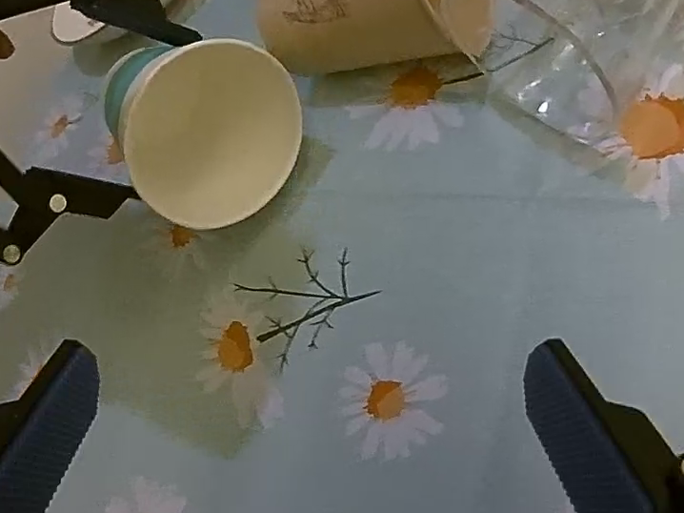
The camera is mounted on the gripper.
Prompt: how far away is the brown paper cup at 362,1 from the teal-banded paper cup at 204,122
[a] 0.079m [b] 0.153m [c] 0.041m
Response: [a] 0.079m

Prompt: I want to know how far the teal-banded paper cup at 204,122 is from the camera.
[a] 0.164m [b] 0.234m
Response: [b] 0.234m

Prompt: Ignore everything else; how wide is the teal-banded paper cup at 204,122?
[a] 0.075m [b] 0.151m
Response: [a] 0.075m

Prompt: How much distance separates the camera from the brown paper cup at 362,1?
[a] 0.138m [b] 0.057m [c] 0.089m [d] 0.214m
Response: [d] 0.214m

